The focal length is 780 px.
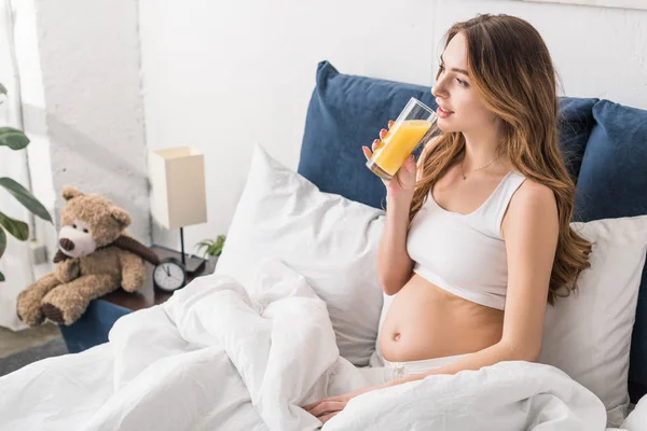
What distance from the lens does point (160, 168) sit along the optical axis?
7.75ft

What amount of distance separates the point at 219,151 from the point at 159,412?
4.91ft

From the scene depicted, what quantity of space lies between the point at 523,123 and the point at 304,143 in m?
0.81

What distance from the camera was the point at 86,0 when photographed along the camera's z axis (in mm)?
2711

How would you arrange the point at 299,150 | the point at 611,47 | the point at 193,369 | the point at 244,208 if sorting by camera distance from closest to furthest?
1. the point at 193,369
2. the point at 611,47
3. the point at 244,208
4. the point at 299,150

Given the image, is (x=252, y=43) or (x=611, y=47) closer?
(x=611, y=47)

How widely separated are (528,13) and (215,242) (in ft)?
4.21

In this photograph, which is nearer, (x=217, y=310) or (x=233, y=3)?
(x=217, y=310)

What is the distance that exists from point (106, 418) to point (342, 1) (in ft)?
4.47

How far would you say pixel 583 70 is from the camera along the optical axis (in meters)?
1.76

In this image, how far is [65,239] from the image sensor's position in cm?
226

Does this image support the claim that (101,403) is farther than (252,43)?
No

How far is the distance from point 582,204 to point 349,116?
25.8 inches

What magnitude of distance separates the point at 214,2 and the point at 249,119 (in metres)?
0.40

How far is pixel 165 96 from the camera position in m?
2.87

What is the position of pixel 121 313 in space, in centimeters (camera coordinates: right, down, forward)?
(-56, 27, 218)

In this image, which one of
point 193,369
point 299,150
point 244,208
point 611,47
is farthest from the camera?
point 299,150

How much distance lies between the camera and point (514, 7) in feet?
6.06

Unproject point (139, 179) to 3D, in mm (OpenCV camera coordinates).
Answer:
(-717, -141, 3041)

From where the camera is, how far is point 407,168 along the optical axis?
5.19 ft

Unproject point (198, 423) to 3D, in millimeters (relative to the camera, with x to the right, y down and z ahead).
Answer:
(-222, 372, 1389)

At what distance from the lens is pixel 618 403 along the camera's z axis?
151cm

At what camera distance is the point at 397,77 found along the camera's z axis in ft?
6.98
